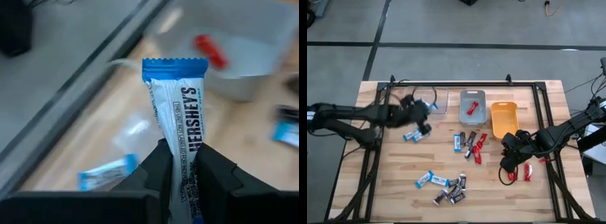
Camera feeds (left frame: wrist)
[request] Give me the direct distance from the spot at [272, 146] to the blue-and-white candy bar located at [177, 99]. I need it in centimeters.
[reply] approx. 24 centimeters
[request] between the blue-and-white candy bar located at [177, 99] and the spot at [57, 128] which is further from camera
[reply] the spot at [57, 128]
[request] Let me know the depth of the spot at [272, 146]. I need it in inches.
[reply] approx. 11 inches
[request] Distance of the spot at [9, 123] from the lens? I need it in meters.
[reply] approx. 1.74 meters
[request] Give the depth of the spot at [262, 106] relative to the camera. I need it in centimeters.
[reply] approx. 30 centimeters
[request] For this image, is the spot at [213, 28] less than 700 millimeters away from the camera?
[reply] yep
